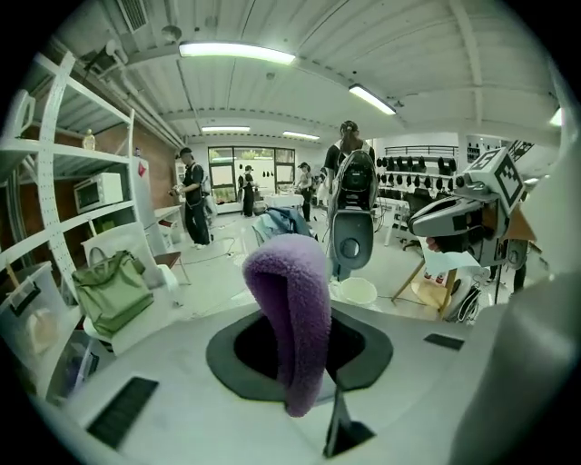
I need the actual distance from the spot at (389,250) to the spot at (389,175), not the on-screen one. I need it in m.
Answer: About 2.14 meters.
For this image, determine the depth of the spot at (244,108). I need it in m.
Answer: About 2.45 meters.
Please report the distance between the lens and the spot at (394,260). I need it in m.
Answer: About 1.74 meters.
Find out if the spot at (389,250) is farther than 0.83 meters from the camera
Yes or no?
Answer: Yes.
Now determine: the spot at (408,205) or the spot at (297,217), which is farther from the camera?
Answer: The spot at (408,205).
